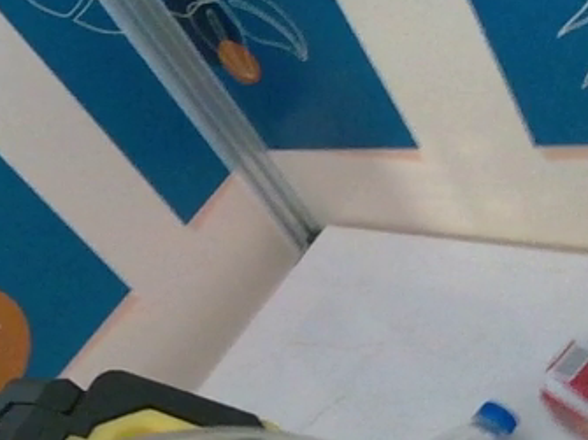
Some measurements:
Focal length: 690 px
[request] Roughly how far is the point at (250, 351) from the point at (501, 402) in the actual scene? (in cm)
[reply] 35.7 cm
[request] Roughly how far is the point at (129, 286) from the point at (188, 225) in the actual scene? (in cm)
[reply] 11.2 cm
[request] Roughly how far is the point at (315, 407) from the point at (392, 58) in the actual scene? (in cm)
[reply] 35.1 cm
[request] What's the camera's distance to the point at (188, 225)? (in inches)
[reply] 34.6 in
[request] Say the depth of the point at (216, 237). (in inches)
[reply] 35.7 in
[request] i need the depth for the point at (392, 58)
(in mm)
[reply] 648 mm
